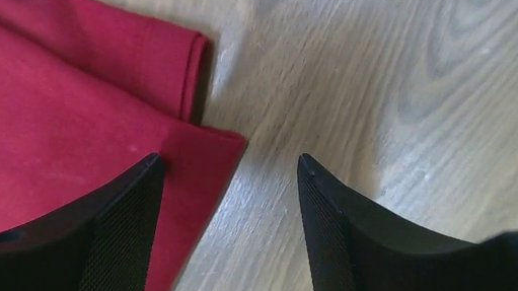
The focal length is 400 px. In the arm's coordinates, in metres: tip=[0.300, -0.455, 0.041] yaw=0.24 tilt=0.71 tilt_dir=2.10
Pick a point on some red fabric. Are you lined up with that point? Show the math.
Red fabric: pixel (50, 90)
Going straight down, the gripper lands at: (236, 151)
Error right in the picture ≈ -0.070 m
Error up in the picture ≈ 0.025 m
Picture right, in the arm's axes = (cos(yaw), sin(yaw)) = (cos(0.24), sin(0.24)) = (0.971, 0.238)
Picture up, in the arm's axes = (-sin(yaw), cos(yaw)) = (-0.238, 0.971)
Move = error right × picture right + error up × picture up = -0.070 × (0.971, 0.238) + 0.025 × (-0.238, 0.971) = (-0.074, 0.008) m
Goal = tip + move = (0.300, -0.455) + (-0.074, 0.008) = (0.226, -0.447) m
Length of the move = √((-0.074)² + 0.008²) = 0.074 m
Lined up (within 0.02 m)? 0.074 ≥ 0.02, so no
